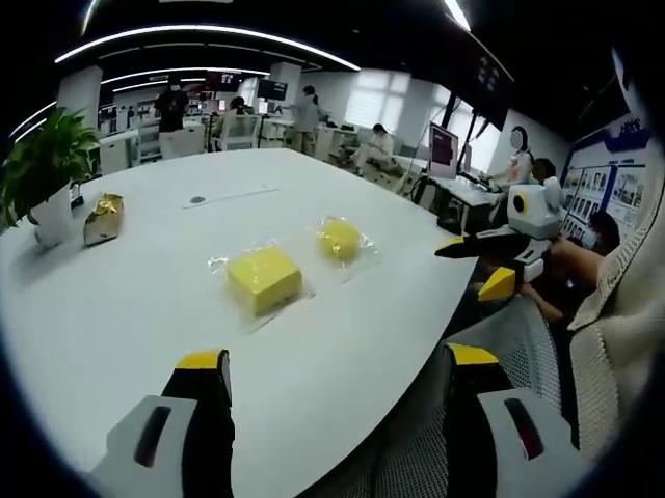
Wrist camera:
depth of the surface at column 357, row 116
[A] 2.6 metres
[B] 4.7 metres

B

How far into the scene is the surface at column 212, row 249, counting from the camera?
[A] 0.4 metres
[B] 0.2 metres

A

Need depth of the surface at column 219, row 146 from the camera.
[A] 3.7 metres
[B] 5.9 metres
[C] 2.3 metres

C

Work out how far the surface at column 327, row 142 is from the camera's viewpoint.
[A] 1.2 metres
[B] 4.0 metres
[C] 2.2 metres

B

